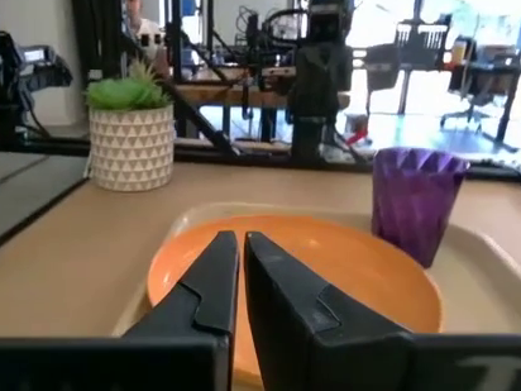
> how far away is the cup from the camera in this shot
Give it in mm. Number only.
411
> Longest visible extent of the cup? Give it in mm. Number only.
114
